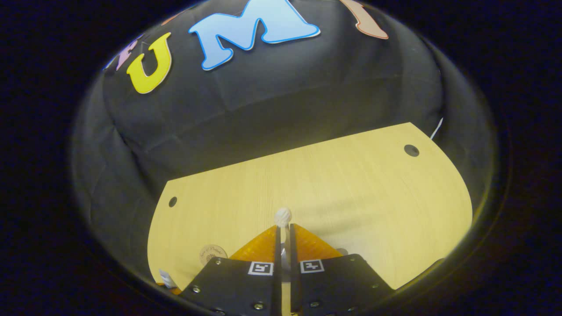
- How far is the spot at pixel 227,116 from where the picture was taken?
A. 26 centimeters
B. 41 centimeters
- B
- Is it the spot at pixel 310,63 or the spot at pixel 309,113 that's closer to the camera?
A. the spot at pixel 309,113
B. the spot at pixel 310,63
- B
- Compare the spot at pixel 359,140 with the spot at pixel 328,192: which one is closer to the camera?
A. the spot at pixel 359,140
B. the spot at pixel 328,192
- B
